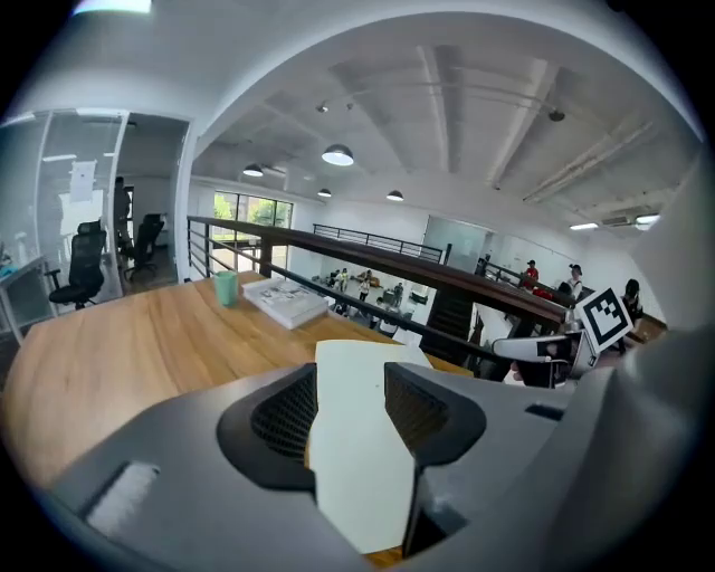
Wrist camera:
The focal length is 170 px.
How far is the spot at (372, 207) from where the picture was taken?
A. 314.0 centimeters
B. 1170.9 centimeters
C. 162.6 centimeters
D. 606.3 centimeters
D
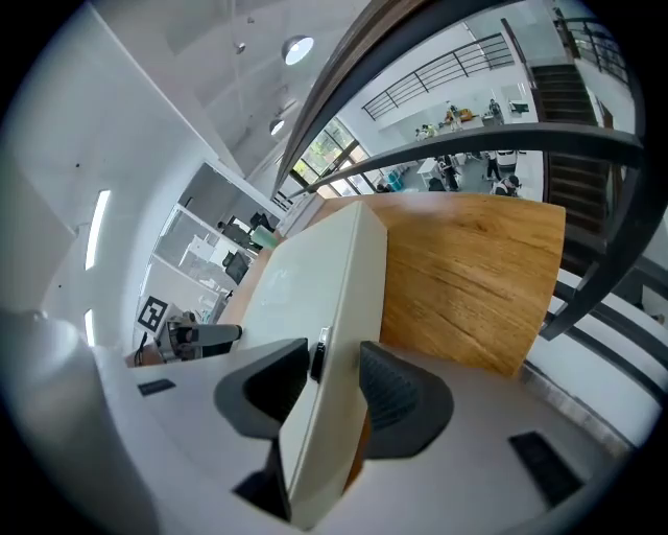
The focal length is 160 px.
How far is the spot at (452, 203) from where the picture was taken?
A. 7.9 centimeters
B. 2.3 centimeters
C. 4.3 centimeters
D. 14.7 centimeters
D
